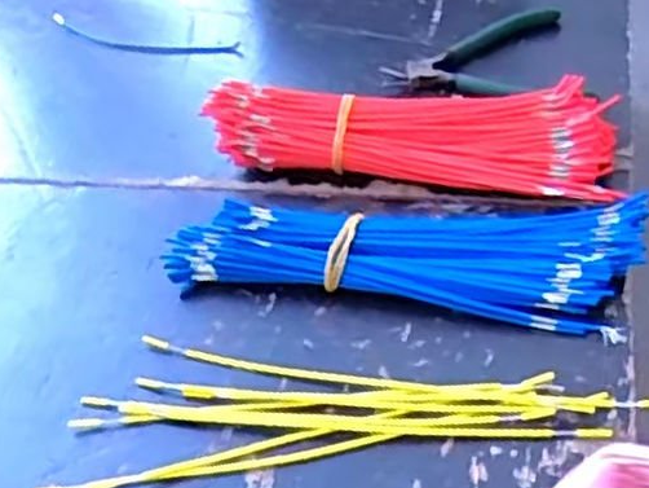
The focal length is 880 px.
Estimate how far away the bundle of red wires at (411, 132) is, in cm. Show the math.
Opposite edges: (217, 138), (617, 138)
Actual size ≈ 25.1 cm
Apparent size = 617 - 217 = 400 px
Depth = focal length × actual size / apparent size = 880 × 25.1 / 400 = 55.2 cm
